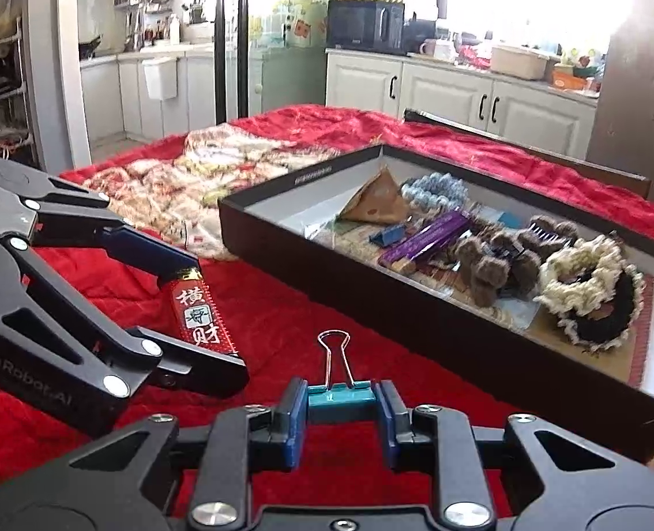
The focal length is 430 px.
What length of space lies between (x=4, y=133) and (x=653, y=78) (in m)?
2.201

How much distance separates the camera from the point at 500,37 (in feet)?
6.030

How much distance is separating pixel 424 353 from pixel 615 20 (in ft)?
4.337

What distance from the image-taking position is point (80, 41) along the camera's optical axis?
3087mm

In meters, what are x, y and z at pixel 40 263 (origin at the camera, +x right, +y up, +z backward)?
(-0.103, 0.002, -0.130)

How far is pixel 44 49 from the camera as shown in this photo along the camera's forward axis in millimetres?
1075

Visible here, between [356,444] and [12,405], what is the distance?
0.190 metres

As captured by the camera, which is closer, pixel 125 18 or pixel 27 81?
pixel 27 81

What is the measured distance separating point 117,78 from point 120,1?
2.811ft

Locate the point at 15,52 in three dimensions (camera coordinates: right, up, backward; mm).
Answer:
(-1157, 801, -1127)

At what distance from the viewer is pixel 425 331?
22.5 cm

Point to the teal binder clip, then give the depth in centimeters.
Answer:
[341,396], 13.9 centimeters

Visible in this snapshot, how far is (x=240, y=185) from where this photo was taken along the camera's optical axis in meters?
0.439

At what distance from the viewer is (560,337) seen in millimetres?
239

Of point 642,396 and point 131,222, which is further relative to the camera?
point 131,222

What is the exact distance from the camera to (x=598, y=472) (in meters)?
0.057

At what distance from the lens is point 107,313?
258 mm

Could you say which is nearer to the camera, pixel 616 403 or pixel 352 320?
pixel 616 403
